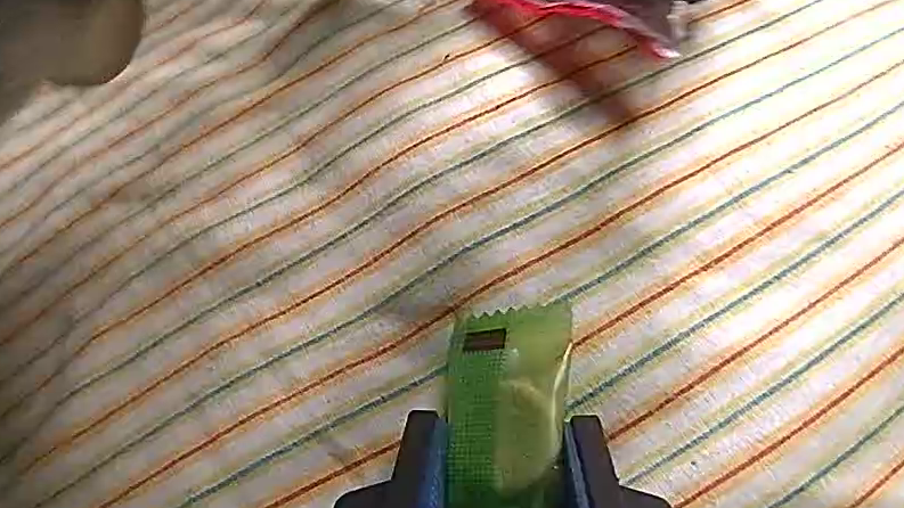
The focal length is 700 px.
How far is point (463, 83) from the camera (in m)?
0.153
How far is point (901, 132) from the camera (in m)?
0.141
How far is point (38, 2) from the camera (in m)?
0.072
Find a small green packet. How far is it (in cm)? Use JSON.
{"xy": [502, 424], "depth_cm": 11.3}
